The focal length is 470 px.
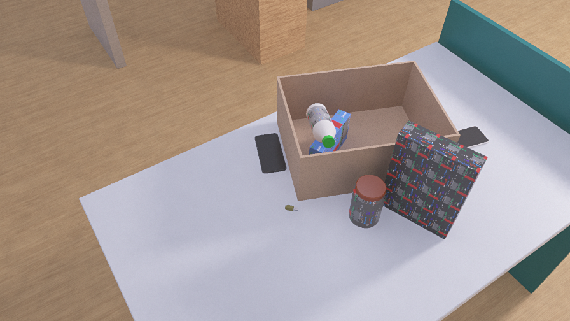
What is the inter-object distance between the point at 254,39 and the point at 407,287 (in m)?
1.941

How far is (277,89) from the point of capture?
1.303m

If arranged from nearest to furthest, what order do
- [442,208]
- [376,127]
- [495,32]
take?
1. [442,208]
2. [376,127]
3. [495,32]

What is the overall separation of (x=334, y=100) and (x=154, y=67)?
5.464ft

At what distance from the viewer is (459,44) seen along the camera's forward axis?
164.2 cm

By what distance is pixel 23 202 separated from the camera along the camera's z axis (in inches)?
82.91

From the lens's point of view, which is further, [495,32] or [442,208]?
[495,32]

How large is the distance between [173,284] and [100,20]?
1923 millimetres

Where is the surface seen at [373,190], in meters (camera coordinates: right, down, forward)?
(0.204, 0.070, 1.093)

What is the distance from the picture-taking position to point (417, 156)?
40.71 inches

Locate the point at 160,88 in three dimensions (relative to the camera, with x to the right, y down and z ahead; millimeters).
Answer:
(-690, -397, 2620)

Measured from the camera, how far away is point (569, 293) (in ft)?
6.090

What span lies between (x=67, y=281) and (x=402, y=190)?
1411 mm

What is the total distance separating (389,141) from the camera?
4.481 ft

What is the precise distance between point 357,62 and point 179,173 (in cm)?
178.7

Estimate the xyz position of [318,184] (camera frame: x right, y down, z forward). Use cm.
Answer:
(8.4, 6.0, 118.8)

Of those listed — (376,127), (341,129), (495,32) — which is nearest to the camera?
(341,129)

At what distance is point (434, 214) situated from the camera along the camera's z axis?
44.15 inches

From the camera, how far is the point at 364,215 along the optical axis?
112.7 cm

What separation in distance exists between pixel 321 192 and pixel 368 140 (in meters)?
0.252

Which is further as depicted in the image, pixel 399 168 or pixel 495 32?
pixel 495 32

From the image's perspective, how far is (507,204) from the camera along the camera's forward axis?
1.227 meters
